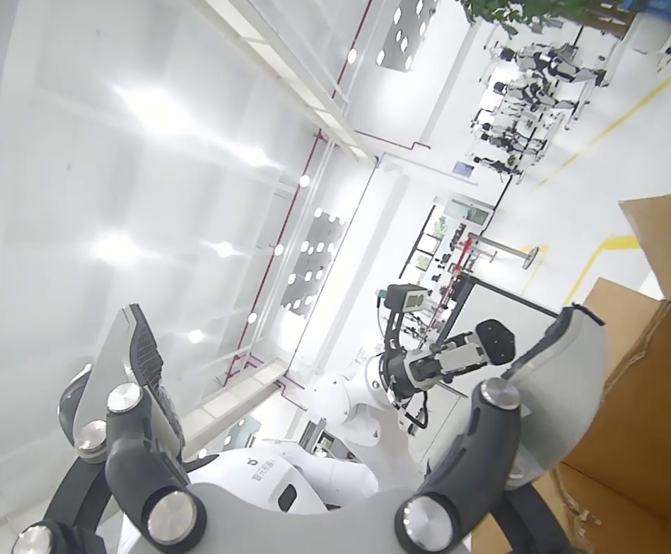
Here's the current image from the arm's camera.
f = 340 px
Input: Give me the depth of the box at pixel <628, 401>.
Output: From where the picture was taken, the box at pixel <628, 401> is about 1.3 ft away.
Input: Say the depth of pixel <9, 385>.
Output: Pixel <9, 385> appears at a camera distance of 9.3 ft.
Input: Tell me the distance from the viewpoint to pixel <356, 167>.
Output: The distance from the camera to pixel <356, 167> comes out to 19.5 ft.
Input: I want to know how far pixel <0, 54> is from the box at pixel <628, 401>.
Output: Pixel <0, 54> and the box at pixel <628, 401> sit about 12.1 ft from each other.
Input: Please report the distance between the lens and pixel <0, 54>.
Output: Measured from the camera, pixel <0, 54> is 6.9 ft away.
